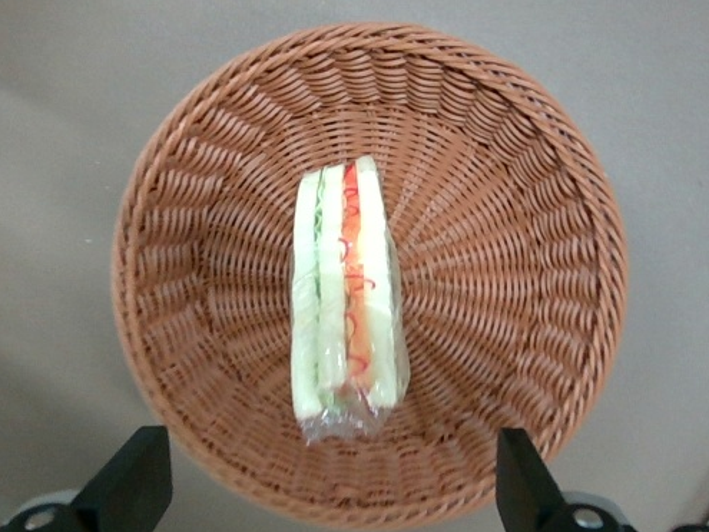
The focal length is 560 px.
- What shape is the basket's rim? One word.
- Round
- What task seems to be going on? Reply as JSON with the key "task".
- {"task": "picking up or placing a wrapped sandwich"}
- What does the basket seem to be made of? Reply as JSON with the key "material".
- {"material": "wicker"}
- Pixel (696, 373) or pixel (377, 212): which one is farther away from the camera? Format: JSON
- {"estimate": "pixel (696, 373)"}
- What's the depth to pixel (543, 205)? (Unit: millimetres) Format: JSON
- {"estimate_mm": 330}
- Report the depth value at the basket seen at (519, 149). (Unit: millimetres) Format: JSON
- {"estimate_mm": 320}
